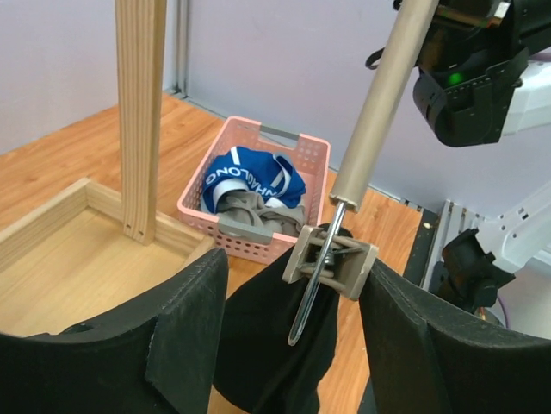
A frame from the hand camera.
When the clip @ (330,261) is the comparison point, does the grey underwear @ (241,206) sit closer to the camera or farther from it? farther
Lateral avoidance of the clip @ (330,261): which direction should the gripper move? left
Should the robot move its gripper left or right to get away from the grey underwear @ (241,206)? right
